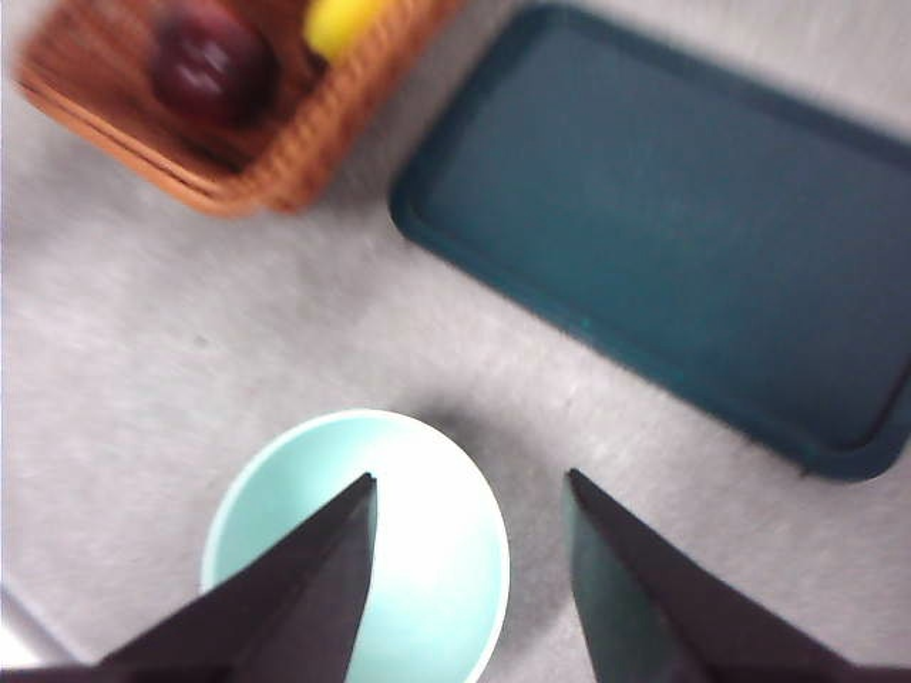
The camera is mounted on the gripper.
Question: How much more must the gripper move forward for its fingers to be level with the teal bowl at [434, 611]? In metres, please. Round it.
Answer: Estimated 0.12 m.

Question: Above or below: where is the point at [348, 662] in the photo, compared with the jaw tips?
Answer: In the photo, the point at [348, 662] is below the jaw tips.

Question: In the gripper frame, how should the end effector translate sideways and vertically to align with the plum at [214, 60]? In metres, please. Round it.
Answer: The alignment correction needed for the plum at [214, 60] in the end effector's frame is 0.13 m to the left and 0.09 m up.

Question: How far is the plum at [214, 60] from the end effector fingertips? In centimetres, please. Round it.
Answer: Estimated at 29 cm.

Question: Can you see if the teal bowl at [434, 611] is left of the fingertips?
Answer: yes

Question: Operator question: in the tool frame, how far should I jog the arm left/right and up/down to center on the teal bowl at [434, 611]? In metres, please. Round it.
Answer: Go 0.01 m to the left and 0.14 m down.

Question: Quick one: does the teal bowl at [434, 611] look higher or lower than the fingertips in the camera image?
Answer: The teal bowl at [434, 611] is lower in the camera image.

